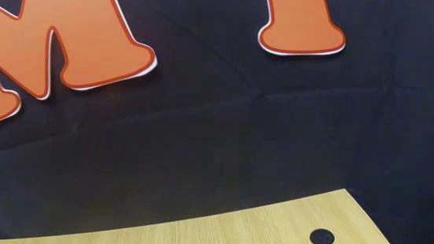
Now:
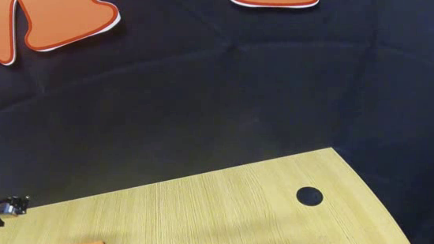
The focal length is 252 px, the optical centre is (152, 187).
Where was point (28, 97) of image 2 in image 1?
[60, 132]
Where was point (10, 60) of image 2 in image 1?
[44, 95]
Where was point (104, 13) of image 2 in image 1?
[142, 56]
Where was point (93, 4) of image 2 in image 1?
[131, 45]
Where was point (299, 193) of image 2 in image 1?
[312, 234]
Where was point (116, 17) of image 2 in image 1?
[153, 62]
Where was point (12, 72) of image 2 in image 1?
[45, 106]
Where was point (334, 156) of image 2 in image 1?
[346, 197]
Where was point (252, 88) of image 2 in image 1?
[275, 134]
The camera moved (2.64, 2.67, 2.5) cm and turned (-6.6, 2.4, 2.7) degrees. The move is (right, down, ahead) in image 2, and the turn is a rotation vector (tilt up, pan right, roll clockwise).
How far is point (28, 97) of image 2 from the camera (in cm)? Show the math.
Match in image 1: (60, 132)
Lens distortion: too large to triangulate
Depth: about 37.6 cm
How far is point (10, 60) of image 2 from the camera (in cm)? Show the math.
Match in image 1: (44, 95)
Lens distortion: too large to triangulate
Depth: about 30.9 cm
